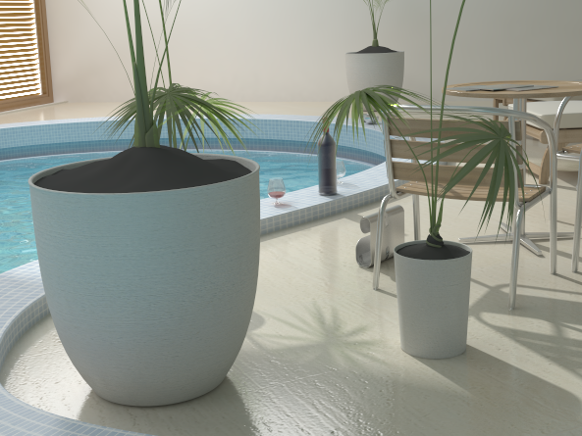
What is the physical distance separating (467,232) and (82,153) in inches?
223

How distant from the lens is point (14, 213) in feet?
20.6

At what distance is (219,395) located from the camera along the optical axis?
8.35 feet

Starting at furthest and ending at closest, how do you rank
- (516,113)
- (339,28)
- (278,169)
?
(339,28)
(278,169)
(516,113)

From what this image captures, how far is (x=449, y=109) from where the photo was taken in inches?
123

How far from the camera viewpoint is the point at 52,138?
8890 millimetres

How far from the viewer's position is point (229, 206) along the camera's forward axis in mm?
2332

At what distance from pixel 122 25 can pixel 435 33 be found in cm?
421

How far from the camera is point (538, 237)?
161 inches

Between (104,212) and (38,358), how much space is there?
88 cm

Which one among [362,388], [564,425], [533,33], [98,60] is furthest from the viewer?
[98,60]

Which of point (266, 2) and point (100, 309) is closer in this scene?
point (100, 309)

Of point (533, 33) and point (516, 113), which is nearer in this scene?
point (516, 113)

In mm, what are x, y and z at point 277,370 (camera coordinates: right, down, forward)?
(-43, 469, 2703)

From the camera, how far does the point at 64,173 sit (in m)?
2.59

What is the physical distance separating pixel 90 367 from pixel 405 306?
0.98 meters

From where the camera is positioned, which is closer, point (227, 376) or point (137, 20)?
point (137, 20)

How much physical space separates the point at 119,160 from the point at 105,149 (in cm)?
686

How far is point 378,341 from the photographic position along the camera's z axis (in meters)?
2.91

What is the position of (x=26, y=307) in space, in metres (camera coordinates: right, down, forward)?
(-0.95, 0.32, 3.13)

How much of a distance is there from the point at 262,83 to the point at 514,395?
8967 mm

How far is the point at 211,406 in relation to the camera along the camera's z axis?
2.48 m

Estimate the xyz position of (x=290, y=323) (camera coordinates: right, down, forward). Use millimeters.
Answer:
(-4, 374, 3105)
